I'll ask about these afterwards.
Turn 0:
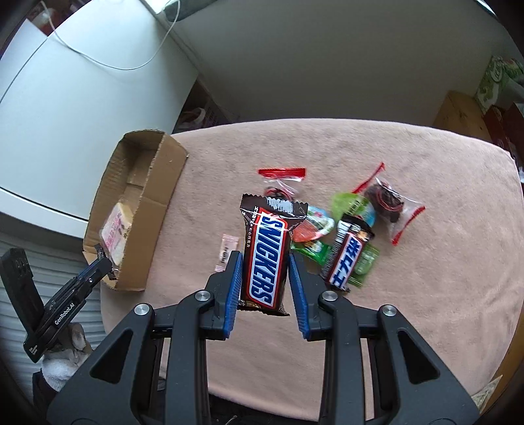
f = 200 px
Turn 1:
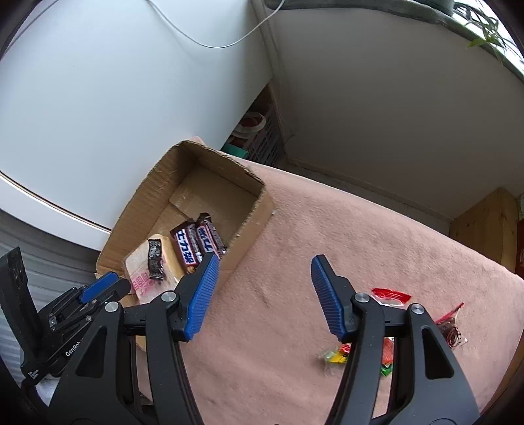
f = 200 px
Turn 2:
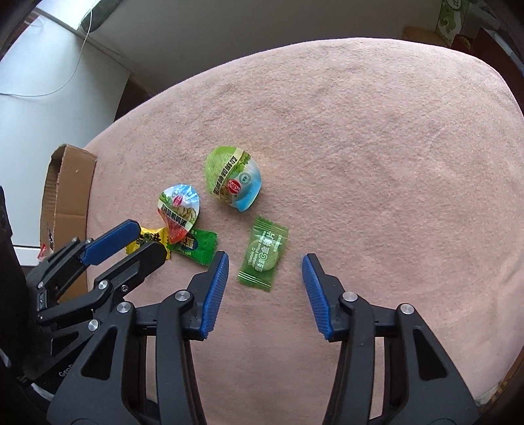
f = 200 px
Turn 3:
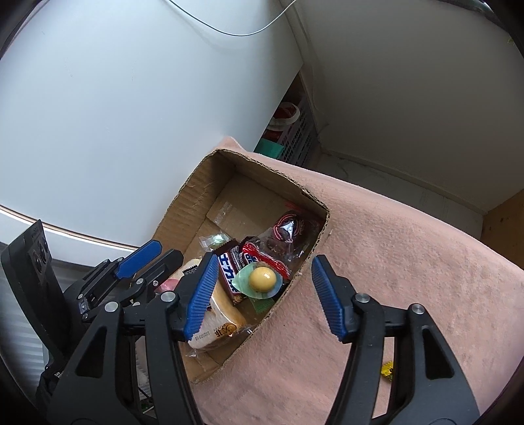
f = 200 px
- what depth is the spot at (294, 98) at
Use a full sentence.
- The distance from the camera to the spot at (294, 98) is 24.2 inches.
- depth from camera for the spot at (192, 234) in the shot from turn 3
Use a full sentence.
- The camera sees the spot at (192, 234) in the shot from turn 3 at a depth of 11.0 inches.
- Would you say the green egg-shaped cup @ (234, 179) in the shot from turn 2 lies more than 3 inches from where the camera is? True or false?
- true
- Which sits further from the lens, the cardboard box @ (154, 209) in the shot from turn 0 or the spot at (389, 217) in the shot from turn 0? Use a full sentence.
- Between the cardboard box @ (154, 209) in the shot from turn 0 and the spot at (389, 217) in the shot from turn 0, the one that lies farther from the camera is the cardboard box @ (154, 209) in the shot from turn 0.
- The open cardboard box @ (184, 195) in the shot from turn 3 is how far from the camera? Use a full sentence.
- The camera is separated from the open cardboard box @ (184, 195) in the shot from turn 3 by 9.7 inches.
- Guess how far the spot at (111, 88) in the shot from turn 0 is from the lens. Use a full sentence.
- Relative to the camera, the spot at (111, 88) in the shot from turn 0 sits at a depth of 12.8 inches.
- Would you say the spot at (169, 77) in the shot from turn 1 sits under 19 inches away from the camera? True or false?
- true
